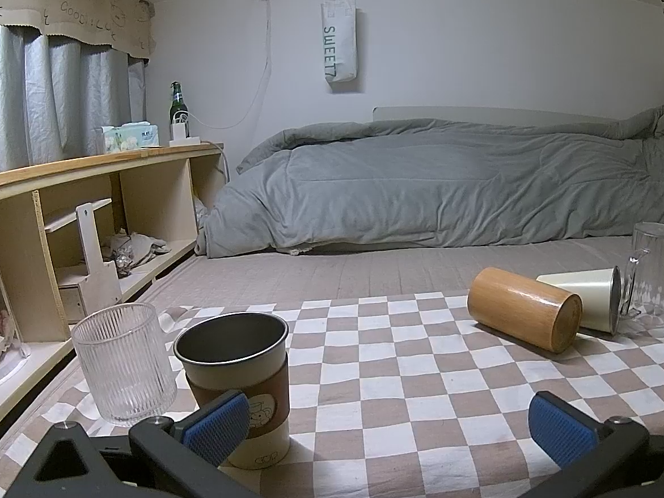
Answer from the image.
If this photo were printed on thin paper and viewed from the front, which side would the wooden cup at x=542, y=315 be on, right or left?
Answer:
right
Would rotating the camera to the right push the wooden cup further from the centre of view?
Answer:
no
